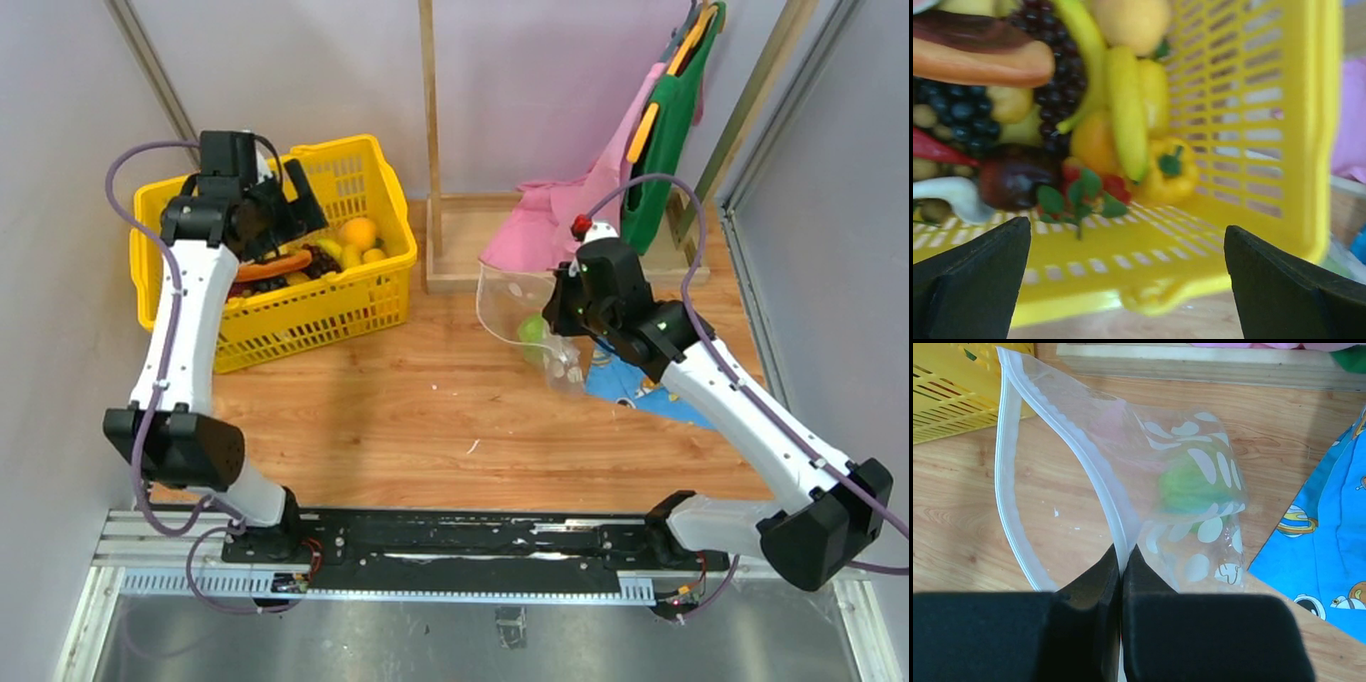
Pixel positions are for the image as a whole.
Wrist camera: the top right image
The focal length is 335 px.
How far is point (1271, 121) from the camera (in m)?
0.272
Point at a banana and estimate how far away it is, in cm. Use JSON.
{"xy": [1124, 106], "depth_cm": 32.4}
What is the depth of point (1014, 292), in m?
0.130
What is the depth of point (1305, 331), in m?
0.080
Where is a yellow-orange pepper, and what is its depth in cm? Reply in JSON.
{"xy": [1169, 171], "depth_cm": 35.0}
